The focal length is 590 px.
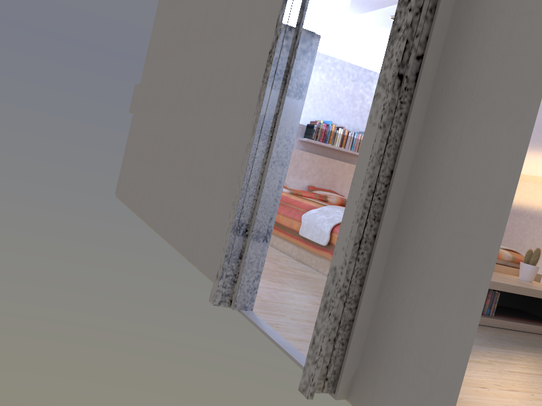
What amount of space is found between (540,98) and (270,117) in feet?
4.46

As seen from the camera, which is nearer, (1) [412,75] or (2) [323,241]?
(1) [412,75]

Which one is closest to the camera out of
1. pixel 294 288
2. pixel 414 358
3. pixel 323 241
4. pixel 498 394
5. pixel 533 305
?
pixel 414 358

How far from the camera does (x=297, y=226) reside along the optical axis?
4.84 meters

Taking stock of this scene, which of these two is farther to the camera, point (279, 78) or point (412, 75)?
point (279, 78)

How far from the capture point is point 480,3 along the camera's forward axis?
1746 millimetres

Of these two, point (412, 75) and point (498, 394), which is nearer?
point (412, 75)

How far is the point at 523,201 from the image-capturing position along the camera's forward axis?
268 inches

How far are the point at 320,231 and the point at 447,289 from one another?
2.81m

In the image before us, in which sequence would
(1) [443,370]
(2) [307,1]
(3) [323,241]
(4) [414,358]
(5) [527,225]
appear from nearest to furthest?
(1) [443,370] < (4) [414,358] < (2) [307,1] < (3) [323,241] < (5) [527,225]

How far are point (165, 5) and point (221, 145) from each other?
3.02 metres

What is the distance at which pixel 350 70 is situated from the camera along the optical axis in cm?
739

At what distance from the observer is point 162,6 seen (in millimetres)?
6081

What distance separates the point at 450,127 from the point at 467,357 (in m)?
0.67

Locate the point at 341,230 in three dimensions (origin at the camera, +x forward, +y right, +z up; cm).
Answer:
(184, 22, -9)

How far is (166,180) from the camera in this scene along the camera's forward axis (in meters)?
4.56

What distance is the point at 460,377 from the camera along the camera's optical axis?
153 centimetres

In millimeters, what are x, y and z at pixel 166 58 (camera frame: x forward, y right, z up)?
(5422, -965, 1340)

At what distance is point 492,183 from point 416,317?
44 centimetres

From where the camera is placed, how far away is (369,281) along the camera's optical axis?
1.88 metres

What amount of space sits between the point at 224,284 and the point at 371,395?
1.04 metres

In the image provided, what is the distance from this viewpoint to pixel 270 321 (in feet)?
8.64

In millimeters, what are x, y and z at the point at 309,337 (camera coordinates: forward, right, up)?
(2542, 167, -583)
